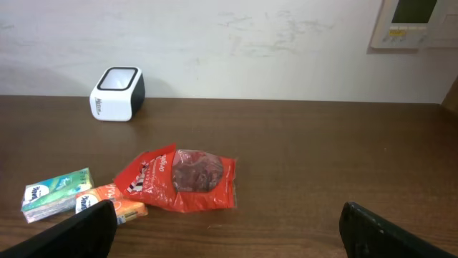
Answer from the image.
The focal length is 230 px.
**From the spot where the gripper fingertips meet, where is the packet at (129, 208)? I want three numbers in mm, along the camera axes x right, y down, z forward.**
(-117, 62, 183)

